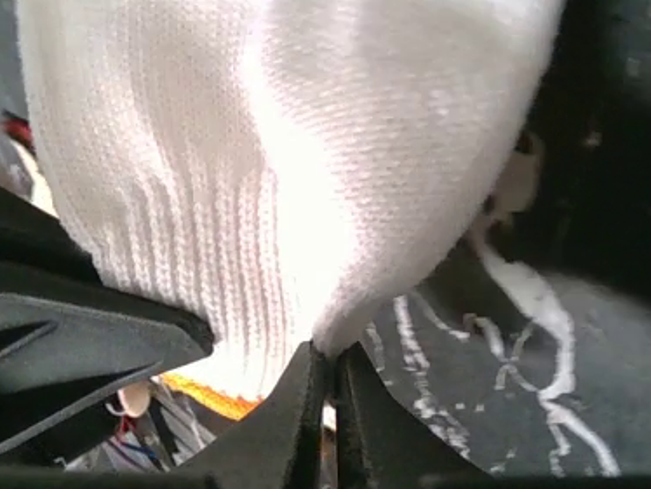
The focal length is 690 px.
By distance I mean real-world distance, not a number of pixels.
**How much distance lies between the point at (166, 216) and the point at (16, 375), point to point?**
6.5 cm.

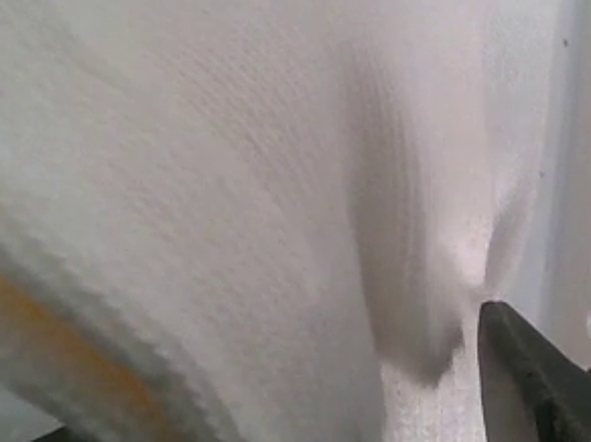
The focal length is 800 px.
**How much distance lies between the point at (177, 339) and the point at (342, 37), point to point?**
6.3 cm.

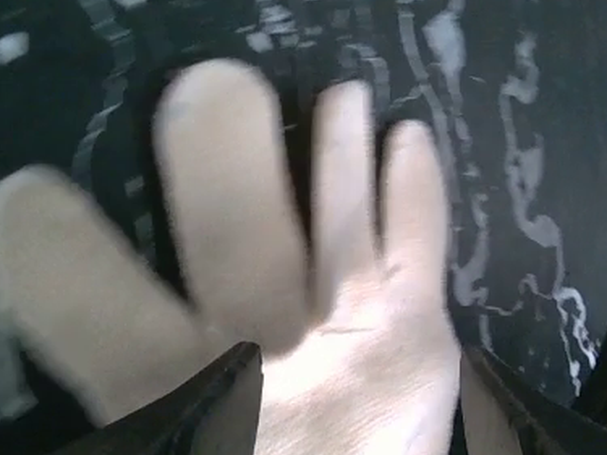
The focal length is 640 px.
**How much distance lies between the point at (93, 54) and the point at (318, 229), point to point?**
6.5 cm.

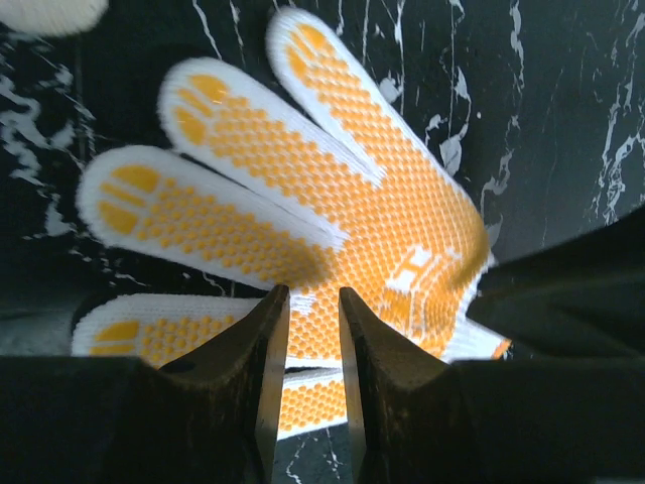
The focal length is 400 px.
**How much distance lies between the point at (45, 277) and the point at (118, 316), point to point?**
2.3 cm.

